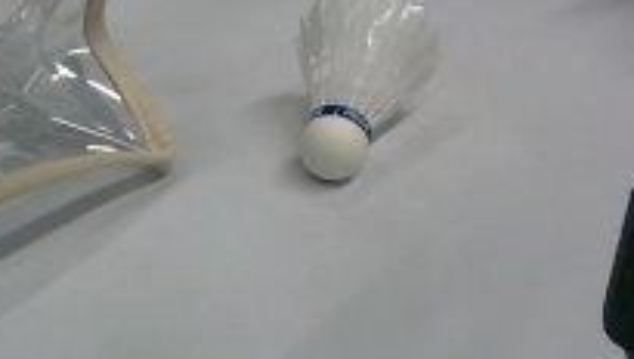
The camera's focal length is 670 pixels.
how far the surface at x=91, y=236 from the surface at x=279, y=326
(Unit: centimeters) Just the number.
7.4

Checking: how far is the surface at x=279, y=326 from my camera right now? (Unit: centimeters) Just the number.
19.9

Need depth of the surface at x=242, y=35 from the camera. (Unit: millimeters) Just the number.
385

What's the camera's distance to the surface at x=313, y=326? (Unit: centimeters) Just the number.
20.1

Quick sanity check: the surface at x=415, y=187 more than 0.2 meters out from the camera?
yes

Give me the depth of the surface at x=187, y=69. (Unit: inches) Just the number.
13.5

